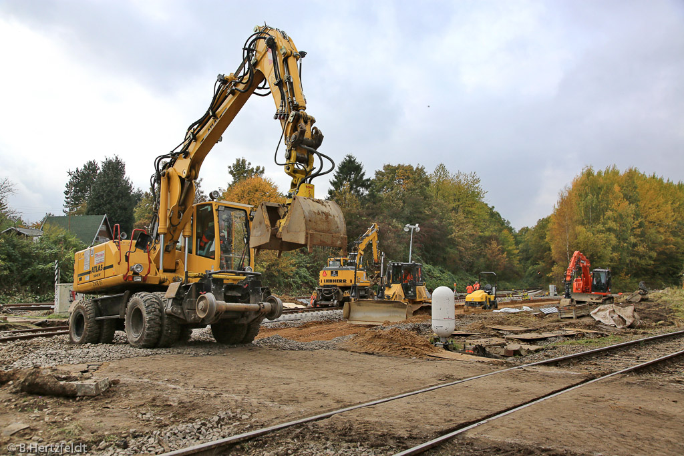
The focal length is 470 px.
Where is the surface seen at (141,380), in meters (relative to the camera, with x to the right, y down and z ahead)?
(-2.63, 2.00, 6.22)

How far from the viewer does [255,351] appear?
9.32 metres

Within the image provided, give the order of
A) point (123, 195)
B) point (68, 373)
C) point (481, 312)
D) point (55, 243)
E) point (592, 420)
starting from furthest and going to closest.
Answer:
point (123, 195)
point (55, 243)
point (481, 312)
point (68, 373)
point (592, 420)

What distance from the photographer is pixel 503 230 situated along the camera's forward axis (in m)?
76.0

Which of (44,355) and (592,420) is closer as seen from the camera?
(592,420)

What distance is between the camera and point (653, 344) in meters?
12.1

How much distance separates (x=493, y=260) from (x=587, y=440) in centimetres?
5629

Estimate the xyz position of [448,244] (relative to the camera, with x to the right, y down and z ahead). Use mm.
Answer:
(11436, 1721, 50938)

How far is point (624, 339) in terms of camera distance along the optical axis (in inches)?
507

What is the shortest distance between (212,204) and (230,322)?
240cm

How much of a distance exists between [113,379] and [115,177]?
59.2 meters

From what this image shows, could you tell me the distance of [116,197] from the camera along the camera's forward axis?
5800 cm

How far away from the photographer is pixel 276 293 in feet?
105

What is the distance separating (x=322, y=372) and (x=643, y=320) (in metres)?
15.1

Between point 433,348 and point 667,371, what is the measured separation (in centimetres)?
427

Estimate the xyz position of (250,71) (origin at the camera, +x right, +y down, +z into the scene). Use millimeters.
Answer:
(-1768, -3044, 9203)

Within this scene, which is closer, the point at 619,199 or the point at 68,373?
the point at 68,373

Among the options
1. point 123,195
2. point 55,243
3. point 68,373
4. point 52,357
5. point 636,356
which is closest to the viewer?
point 68,373

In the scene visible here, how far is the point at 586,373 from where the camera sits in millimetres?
8016

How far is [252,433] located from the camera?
4.23 m

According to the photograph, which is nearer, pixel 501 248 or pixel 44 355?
pixel 44 355

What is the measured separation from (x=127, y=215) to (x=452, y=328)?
2211 inches

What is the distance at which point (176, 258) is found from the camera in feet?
33.6
